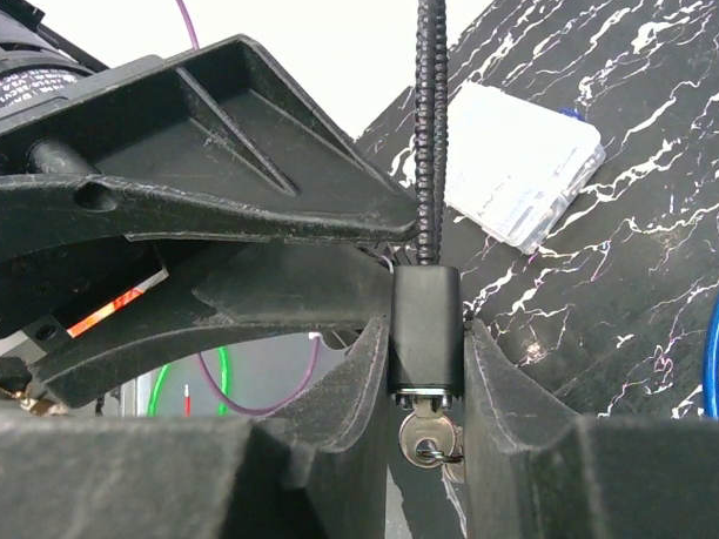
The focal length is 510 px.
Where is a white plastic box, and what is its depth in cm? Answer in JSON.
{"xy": [526, 154], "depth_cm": 50.7}
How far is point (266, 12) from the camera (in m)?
0.656
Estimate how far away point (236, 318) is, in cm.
16.6
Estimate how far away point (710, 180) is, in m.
0.430
